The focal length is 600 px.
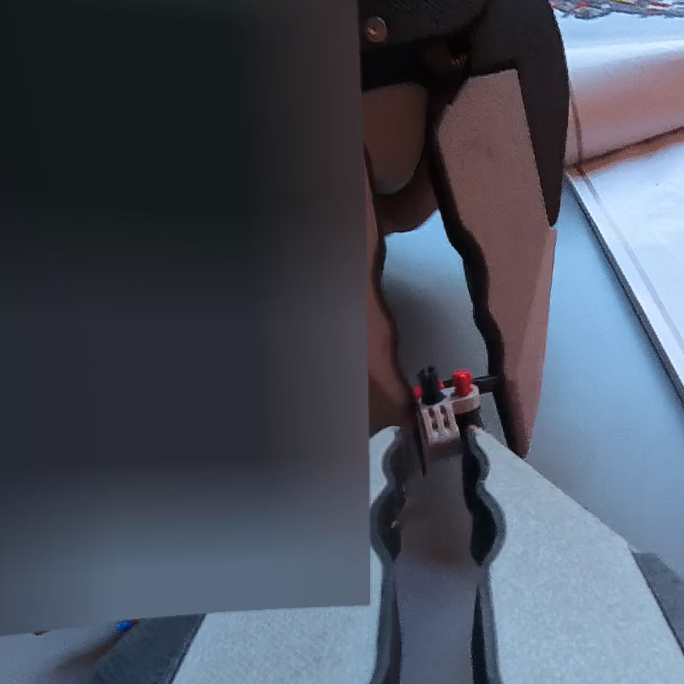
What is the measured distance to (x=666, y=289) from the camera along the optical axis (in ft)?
0.73

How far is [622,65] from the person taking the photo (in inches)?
11.27

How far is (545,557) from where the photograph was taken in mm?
85

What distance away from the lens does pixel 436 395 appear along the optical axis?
15.1 cm

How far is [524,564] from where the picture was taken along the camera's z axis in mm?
84

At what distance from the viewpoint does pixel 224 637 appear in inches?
2.99

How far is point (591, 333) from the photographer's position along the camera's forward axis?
22.4cm
